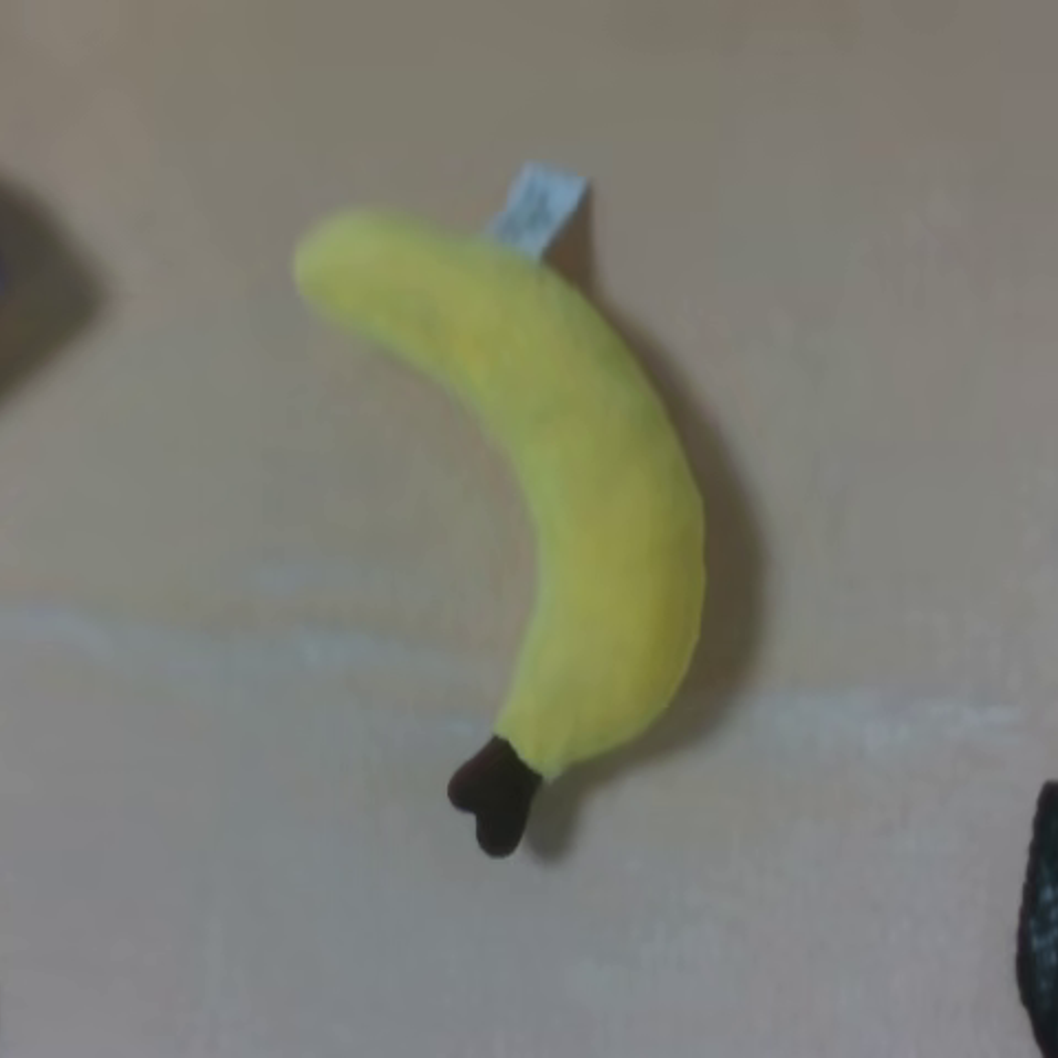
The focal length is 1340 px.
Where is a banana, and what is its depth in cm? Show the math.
Pixel: (558, 499)
Endpoints: (454, 236), (606, 752)
Size in pixels = sqrt((606 - 454)**2 + (752 - 236)**2) = 538 px
Actual size ~ 14.4 cm
Distance = focal length * actual size / size in pixels = 1340 * 14.4 / 538 = 35.9 cm
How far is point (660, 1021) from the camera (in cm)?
37.3
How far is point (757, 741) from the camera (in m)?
0.375
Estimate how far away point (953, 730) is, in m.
0.370
